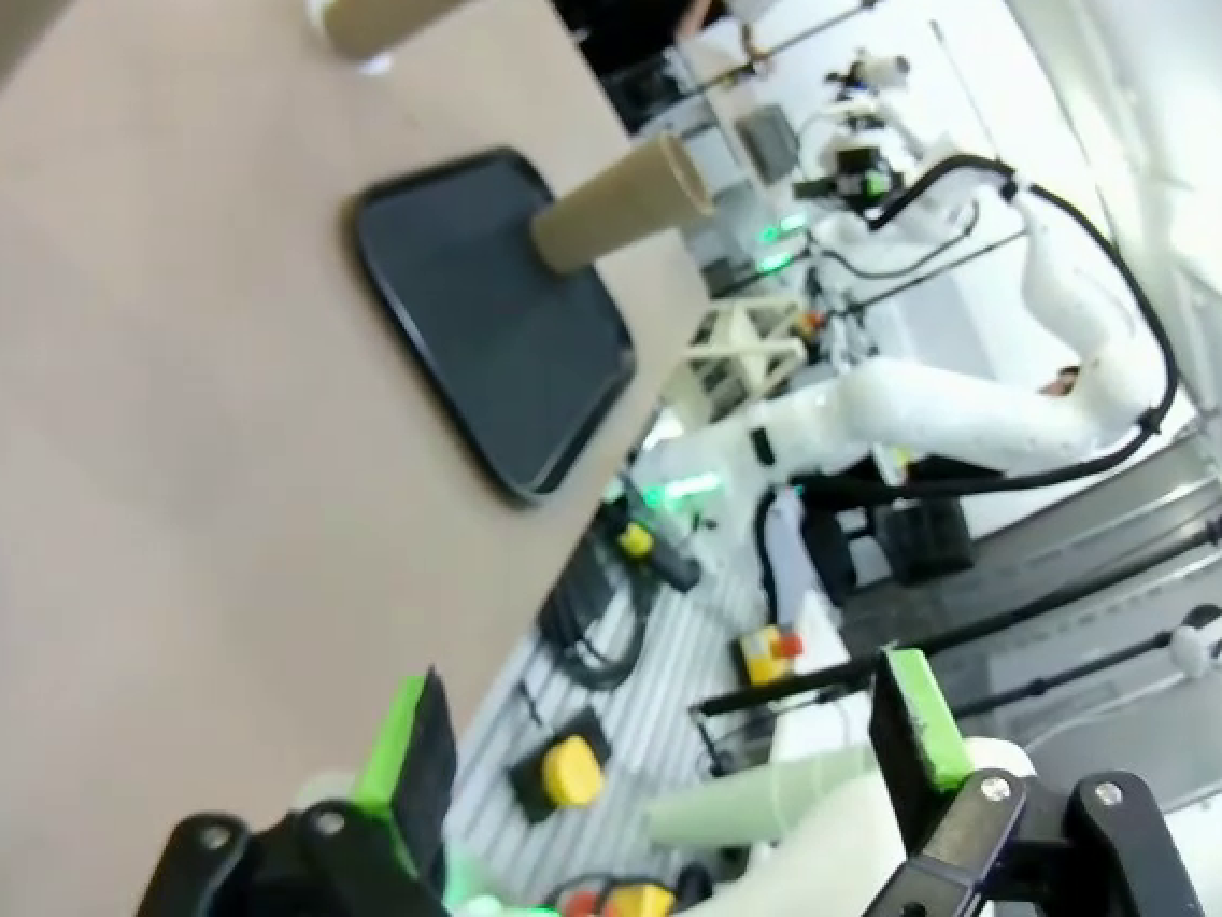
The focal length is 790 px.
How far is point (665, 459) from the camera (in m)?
1.145
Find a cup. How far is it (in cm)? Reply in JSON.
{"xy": [646, 194], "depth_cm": 68.0}
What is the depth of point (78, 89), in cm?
33.9
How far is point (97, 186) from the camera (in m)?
0.340
